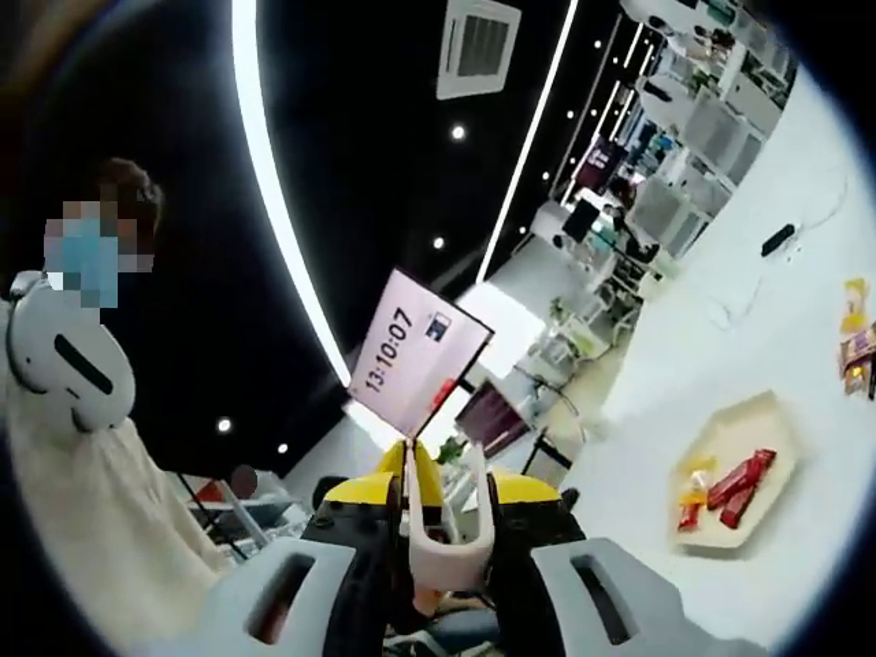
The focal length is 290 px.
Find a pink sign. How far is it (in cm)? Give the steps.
Position in the image: (420, 341)
Edge pixels: (369, 330), (453, 386)
Size in the image = √((453 - 369)² + (386 - 330)²) = 101 px
Real size ≈ 33.4 cm
Distance = focal length · real size / size in the image = 290 · 33.4 / 101 = 95.9 cm
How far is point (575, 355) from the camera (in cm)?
422.8
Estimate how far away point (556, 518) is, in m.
0.067
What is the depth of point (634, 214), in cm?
152.2
